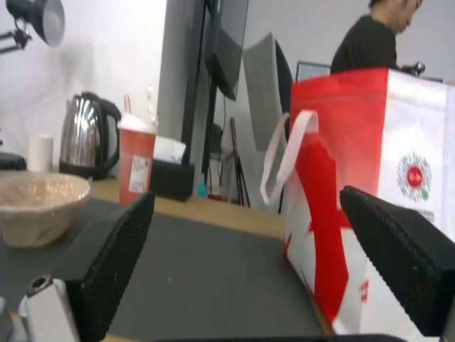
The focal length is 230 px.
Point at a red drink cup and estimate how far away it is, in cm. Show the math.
Pixel: (138, 133)
Opposite edges: (119, 159), (152, 159)
Apparent size = 152 - 119 = 33 px
True size ≈ 7.1 cm
Distance from the camera = focal length * true size / apparent size = 230 * 7.1 / 33 = 49.5 cm
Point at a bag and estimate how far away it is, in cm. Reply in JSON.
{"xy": [373, 131], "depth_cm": 29.4}
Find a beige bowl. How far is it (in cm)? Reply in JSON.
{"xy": [31, 195], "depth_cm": 46.7}
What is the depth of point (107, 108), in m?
0.846
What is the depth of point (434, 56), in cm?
291.2
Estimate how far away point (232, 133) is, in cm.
330.8
